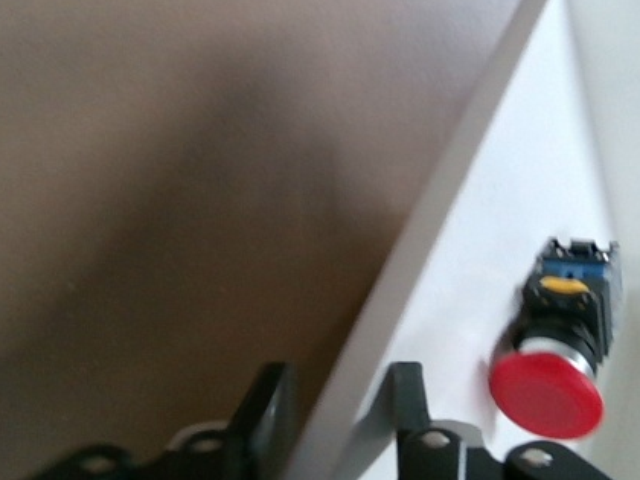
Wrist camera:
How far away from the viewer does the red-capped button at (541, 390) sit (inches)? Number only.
7.9
